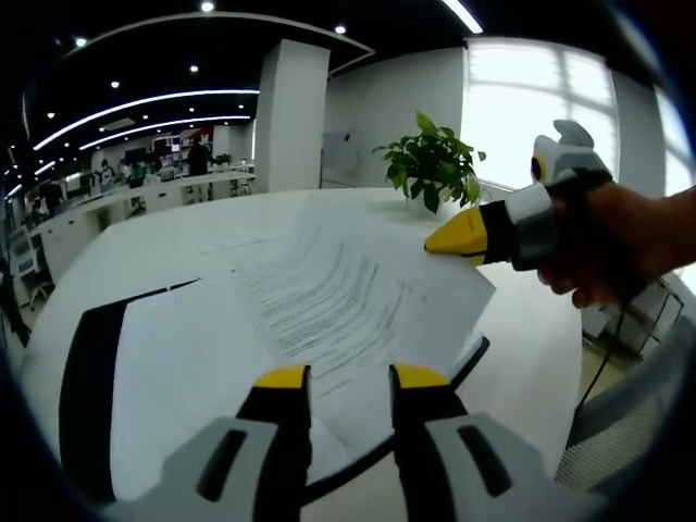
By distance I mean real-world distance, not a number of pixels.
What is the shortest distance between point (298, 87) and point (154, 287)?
2.922m

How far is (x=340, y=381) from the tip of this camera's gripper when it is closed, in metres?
0.062

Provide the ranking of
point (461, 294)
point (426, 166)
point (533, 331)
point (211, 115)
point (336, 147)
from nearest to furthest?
1. point (461, 294)
2. point (533, 331)
3. point (426, 166)
4. point (336, 147)
5. point (211, 115)

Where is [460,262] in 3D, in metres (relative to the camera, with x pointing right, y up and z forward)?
(0.077, -0.001, 0.148)

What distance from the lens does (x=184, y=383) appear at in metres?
0.136

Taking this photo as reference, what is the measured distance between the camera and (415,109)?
88.78 inches

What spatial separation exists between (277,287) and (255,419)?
0.226 meters

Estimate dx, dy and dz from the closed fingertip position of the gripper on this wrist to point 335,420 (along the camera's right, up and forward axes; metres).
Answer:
(-0.014, -0.053, 0.016)

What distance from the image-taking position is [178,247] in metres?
0.393

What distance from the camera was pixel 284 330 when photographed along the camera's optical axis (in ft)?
0.696

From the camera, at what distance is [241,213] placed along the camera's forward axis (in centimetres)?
64.5

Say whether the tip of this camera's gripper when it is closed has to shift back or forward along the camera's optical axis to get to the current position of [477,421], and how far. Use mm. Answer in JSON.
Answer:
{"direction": "back", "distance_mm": 66}

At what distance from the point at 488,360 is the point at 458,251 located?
0.461ft

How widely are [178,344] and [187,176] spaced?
14.546 feet

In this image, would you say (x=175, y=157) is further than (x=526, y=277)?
Yes

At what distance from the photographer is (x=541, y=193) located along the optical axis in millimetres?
101

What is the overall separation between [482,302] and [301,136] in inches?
116.24

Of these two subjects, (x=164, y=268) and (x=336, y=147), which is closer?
(x=164, y=268)

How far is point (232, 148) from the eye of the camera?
5407 mm

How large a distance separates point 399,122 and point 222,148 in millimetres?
5357

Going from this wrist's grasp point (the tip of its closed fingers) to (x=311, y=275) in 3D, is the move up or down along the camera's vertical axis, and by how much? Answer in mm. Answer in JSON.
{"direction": "up", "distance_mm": 38}

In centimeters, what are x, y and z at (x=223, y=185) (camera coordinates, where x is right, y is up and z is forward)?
(-260.1, 154.7, 398.5)

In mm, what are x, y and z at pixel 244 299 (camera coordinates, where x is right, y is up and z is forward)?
(-127, -46, 249)

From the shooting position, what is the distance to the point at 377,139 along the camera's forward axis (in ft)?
9.029

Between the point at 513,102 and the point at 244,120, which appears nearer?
the point at 513,102

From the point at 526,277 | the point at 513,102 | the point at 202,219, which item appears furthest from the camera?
the point at 513,102

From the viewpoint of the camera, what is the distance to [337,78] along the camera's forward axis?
307.8cm
